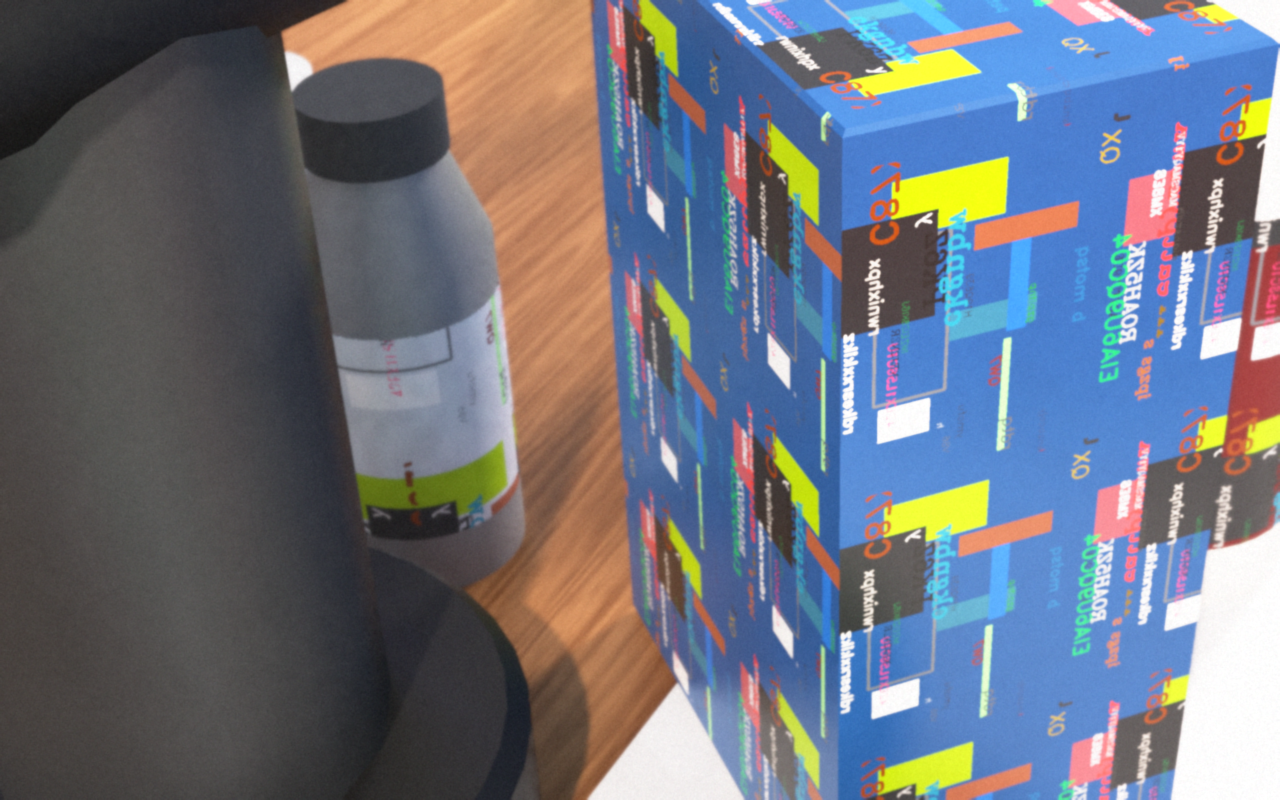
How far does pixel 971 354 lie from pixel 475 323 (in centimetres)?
14.7

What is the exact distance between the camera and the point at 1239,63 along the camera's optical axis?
25.7 cm

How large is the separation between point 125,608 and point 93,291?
5.3 centimetres

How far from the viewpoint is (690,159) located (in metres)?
0.302

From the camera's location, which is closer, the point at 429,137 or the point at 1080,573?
the point at 1080,573

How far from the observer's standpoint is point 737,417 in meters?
0.310

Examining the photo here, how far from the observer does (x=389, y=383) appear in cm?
38.8

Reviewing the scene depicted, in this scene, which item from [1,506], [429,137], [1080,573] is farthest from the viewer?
[429,137]

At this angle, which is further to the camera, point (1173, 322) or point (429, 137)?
point (429, 137)

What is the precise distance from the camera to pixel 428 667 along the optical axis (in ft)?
1.136

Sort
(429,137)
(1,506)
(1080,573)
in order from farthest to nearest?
(429,137) → (1080,573) → (1,506)

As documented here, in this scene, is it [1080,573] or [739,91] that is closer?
[739,91]

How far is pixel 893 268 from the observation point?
0.837 feet

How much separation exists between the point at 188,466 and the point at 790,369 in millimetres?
88

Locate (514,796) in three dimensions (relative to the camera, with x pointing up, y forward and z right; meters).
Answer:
(-0.067, 0.325, -0.021)

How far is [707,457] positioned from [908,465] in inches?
2.48

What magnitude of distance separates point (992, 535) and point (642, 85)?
94 millimetres

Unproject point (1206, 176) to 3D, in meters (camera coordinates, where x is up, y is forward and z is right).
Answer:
(0.031, 0.266, 0.079)

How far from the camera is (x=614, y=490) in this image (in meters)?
0.447

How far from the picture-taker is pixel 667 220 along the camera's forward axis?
1.054 ft

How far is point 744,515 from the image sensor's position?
1.046ft

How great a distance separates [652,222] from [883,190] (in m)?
0.087

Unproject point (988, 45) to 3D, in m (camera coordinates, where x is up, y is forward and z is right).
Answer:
(0.048, 0.261, 0.048)
